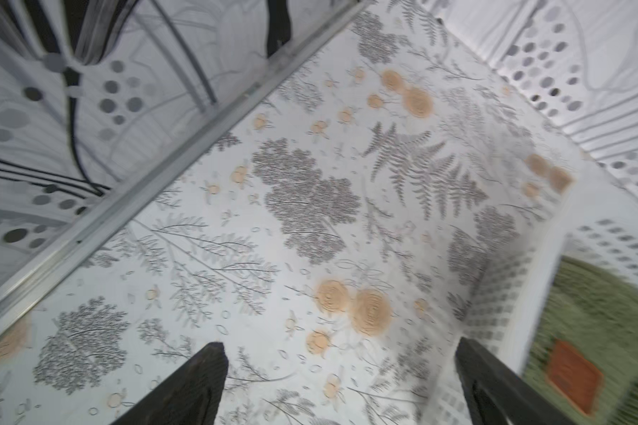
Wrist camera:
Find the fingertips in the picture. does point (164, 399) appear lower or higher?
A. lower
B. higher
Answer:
A. lower
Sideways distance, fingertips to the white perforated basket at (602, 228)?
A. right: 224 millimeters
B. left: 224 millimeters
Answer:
A. right: 224 millimeters
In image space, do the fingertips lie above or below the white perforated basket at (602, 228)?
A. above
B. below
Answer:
B. below
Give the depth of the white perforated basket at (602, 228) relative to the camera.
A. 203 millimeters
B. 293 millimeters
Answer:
A. 203 millimeters
